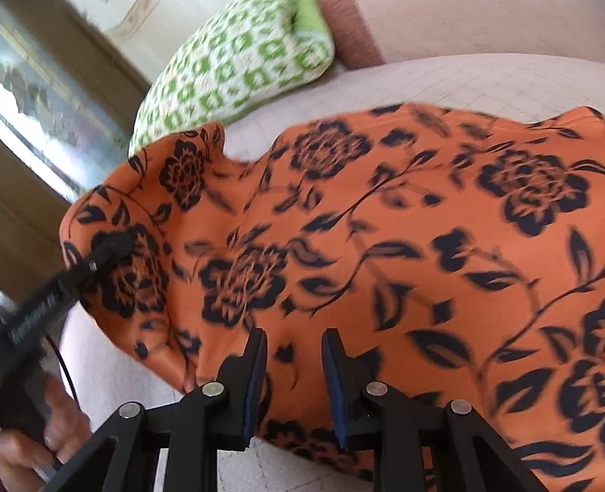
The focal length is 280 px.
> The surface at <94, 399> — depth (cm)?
22.5 cm
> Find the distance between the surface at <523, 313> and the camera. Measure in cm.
9.4 cm
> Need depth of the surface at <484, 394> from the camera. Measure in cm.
8.5 cm
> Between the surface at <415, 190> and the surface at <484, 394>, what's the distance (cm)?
12.2 cm
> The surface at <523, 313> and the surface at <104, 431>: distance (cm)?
16.0 cm
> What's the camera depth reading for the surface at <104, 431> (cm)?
4.8 cm
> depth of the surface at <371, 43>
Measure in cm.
40.1 cm
